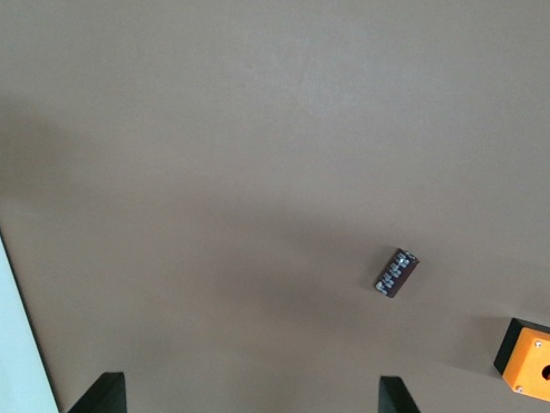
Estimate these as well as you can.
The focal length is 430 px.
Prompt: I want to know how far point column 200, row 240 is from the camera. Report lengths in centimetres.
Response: 59.8 cm, roughly.

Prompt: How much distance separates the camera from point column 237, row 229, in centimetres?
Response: Maybe 59.0 cm.

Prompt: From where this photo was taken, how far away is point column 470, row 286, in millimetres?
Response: It's 571 mm away.

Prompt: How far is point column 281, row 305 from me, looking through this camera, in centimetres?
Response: The depth is 60.2 cm.

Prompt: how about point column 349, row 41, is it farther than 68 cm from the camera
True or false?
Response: False

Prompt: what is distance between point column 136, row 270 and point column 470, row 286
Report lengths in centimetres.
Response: Best guess: 46.3 cm.

